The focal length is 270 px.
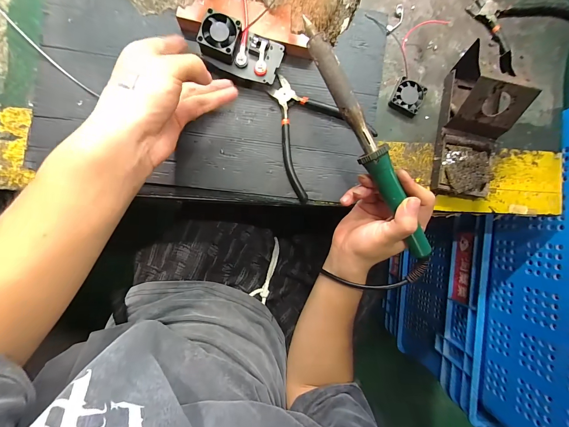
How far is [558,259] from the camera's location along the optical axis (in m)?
0.398

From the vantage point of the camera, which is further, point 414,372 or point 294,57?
point 414,372

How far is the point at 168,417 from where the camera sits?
21.3 cm

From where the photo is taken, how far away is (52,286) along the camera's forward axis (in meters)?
0.222

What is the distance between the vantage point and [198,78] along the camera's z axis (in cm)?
24.0

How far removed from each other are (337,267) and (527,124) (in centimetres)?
34.4

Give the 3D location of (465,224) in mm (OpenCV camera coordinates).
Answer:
(393, 24, 579)

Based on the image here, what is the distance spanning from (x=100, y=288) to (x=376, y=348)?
3.878 feet

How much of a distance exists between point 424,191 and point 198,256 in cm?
33.7

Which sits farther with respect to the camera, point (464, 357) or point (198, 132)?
point (464, 357)

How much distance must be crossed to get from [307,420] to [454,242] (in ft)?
1.632

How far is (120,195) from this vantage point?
0.730ft

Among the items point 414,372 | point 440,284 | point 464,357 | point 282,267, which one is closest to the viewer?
point 282,267

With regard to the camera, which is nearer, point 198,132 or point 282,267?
point 198,132

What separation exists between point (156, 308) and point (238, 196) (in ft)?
0.685

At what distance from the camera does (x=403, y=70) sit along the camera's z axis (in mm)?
362

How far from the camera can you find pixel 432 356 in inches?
25.87

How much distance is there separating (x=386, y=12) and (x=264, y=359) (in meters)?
0.507

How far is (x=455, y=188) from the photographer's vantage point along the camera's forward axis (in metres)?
0.347

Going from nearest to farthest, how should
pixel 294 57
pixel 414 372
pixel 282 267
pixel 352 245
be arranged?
pixel 352 245
pixel 294 57
pixel 282 267
pixel 414 372

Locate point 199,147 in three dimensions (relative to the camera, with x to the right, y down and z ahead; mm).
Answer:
(-104, -82, 330)

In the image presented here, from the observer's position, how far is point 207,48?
0.312 meters

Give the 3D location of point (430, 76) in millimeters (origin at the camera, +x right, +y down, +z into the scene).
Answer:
(202, -189, 370)
